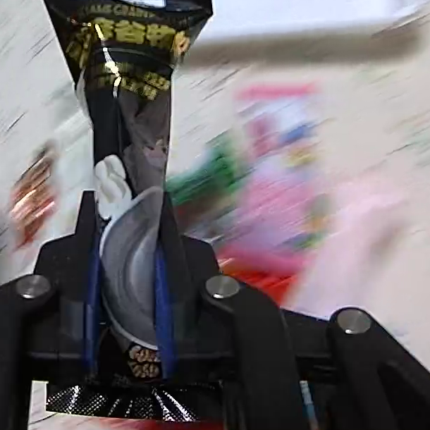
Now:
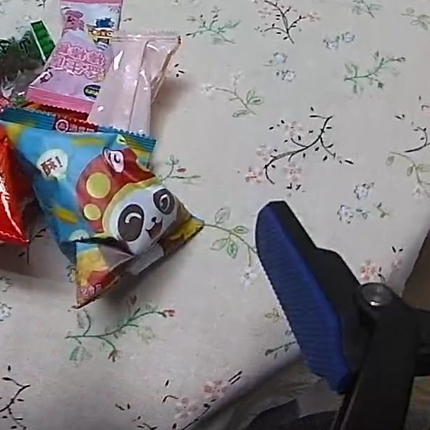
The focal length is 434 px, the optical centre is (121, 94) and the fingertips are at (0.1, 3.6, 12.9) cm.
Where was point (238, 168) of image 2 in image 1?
out of view
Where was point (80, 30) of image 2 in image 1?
[277, 150]
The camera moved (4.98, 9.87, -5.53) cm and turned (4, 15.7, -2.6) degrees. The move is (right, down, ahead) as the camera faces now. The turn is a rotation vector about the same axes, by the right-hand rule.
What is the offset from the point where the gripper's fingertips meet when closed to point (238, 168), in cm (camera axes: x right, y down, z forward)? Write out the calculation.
Same point in image 1: out of view, so can't triangulate
Depth ≈ 23.0 cm
Right of the camera ≈ 6.4 cm
Down from the camera ≈ 4.1 cm
Offset = (right, down, depth) - fingertips = (6.4, 4.1, 23.0) - (0.1, 3.6, 12.9) = (6.3, 0.5, 10.1) cm
Would the fingertips close on that exact spot? no
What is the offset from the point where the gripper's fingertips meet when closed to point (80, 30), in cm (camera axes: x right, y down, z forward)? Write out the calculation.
Same point in image 1: (277, 150)
Lens distortion: small
With the camera's turn undone = (277, 150) rotated by (-4, -15.7, 2.6) degrees = (150, 181)
Shift in y = 181 - 30 = 151 px
Pixels from centre = 181 - 94 = 87 px
Depth = (focal length · move down - pixels from centre · move ahead) / shift = (434 · 9.87 - 87 · (-5.53)) / 151 = (4283.58 - (-481.11)) / 151 = 4764.69 / 151 = 31.6 cm
Right of the camera = (x - centre x) · depth / focal length = (80 - 121) · 31.6 / 434 = -3.0 cm
Down from the camera = (y - centre y) · depth / focal length = (30 - 94) · 31.6 / 434 = -4.7 cm
Offset = (right, down, depth) - fingertips = (-3.0, -4.7, 31.6) - (0.1, 3.6, 12.9) = (-3.1, -8.3, 18.7) cm
Would the fingertips close on that exact spot? no
